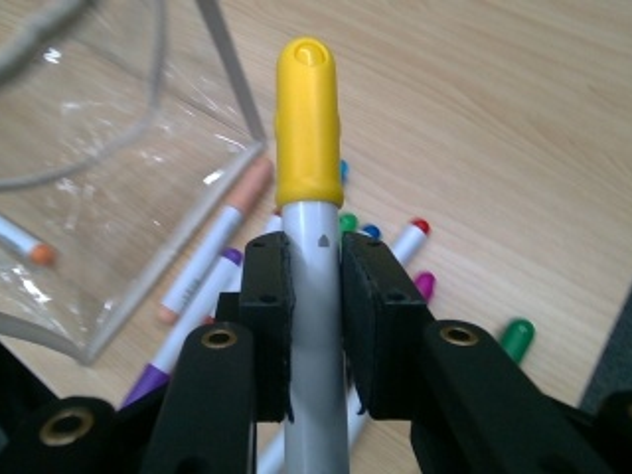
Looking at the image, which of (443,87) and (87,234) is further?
(443,87)

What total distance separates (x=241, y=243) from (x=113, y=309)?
0.317ft

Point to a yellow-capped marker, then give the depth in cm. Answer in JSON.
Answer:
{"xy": [311, 198], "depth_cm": 11.7}

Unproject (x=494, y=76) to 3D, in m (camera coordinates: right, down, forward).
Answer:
(0.143, -0.130, 0.359)

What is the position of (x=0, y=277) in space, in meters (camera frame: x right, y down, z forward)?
(-0.223, 0.029, 0.282)

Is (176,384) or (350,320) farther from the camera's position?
(350,320)

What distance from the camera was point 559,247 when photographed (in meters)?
0.30

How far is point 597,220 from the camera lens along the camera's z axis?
30.8 centimetres

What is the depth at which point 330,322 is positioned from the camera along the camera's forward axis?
0.10 metres

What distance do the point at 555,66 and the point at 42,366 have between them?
1.452ft

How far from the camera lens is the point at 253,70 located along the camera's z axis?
361 mm

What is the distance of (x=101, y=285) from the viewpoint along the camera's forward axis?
28.2 centimetres

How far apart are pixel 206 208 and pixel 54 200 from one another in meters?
0.12

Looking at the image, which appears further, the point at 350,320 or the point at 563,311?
the point at 563,311

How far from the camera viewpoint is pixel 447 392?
6.4 centimetres

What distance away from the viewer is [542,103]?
34.8 cm

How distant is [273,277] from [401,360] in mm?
29

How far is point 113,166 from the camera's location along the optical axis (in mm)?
320
